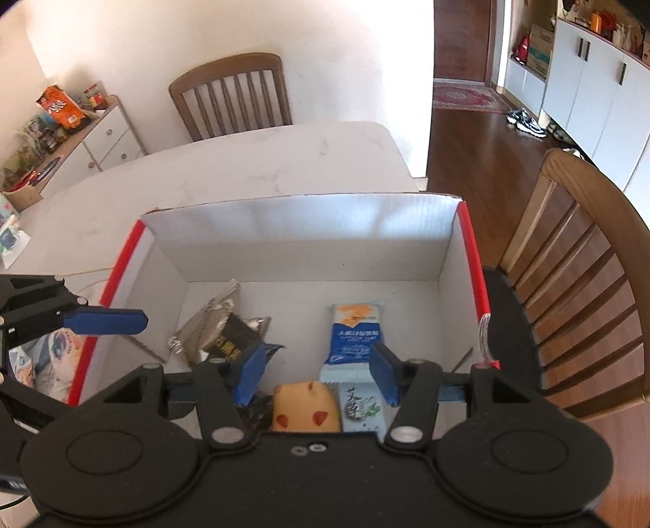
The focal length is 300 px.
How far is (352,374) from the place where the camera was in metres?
0.20

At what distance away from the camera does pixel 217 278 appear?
317 millimetres

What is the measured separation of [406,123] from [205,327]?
1.21 meters

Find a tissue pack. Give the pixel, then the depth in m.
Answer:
[66,359], 0.253 m

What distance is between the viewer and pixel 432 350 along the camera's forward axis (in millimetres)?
250

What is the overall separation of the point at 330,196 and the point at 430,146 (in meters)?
1.76

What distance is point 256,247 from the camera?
27.1cm

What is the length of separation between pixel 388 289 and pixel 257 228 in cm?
13.7

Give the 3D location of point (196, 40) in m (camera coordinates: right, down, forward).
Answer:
(-0.448, -0.874, 0.791)

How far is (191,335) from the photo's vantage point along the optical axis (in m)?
0.26

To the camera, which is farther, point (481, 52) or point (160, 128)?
point (481, 52)

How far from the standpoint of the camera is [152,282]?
26.3 cm

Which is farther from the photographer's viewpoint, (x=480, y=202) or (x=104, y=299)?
(x=480, y=202)

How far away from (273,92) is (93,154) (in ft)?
2.41

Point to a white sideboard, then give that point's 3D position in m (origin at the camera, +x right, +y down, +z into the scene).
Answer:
[101,142], at (-0.854, -0.534, 0.881)

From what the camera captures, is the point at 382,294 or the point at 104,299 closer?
the point at 104,299

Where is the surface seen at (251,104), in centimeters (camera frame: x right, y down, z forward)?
(-26.0, -67.8, 102.9)

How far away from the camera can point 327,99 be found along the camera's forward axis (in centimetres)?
104.2

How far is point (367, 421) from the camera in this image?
0.20 m

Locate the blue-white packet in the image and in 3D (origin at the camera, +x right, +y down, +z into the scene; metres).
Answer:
(353, 337), at (0.027, 0.045, 0.225)

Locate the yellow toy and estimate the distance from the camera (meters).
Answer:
(304, 410), 0.192 meters
